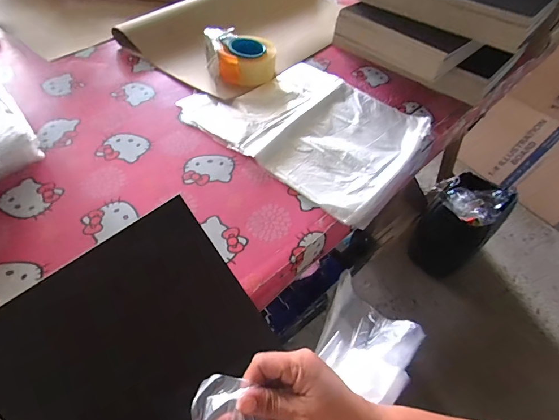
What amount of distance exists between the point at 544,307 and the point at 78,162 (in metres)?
1.650

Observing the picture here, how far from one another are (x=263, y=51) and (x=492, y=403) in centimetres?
145.7

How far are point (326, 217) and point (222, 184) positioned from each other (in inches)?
6.91

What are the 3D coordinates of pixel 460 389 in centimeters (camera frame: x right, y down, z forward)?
(67.1, 66.4, 129.4)

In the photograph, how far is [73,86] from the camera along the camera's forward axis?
0.687 meters

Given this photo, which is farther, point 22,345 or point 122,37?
point 122,37

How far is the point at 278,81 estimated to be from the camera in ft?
2.439

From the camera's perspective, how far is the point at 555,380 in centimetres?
126.4

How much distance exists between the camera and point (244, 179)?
56.4cm

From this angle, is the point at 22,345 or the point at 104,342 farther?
the point at 104,342

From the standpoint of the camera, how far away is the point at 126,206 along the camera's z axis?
1.681 ft

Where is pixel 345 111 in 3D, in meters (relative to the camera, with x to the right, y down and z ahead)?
(0.132, -0.199, 0.694)

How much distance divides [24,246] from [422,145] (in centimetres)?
66.4

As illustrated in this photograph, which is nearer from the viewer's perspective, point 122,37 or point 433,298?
point 122,37

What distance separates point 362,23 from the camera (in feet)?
2.368

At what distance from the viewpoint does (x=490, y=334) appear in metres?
1.356

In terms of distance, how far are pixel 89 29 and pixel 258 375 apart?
1032mm

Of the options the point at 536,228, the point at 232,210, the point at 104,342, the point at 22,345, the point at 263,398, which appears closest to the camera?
the point at 263,398

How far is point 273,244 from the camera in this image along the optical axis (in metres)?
0.491

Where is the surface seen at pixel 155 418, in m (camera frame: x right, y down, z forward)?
(-0.139, 0.233, 0.382)

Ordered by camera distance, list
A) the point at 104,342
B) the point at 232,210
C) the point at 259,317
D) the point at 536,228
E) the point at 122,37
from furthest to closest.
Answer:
the point at 536,228
the point at 122,37
the point at 232,210
the point at 259,317
the point at 104,342

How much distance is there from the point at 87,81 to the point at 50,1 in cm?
46.9

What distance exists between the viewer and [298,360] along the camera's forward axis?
0.912ft
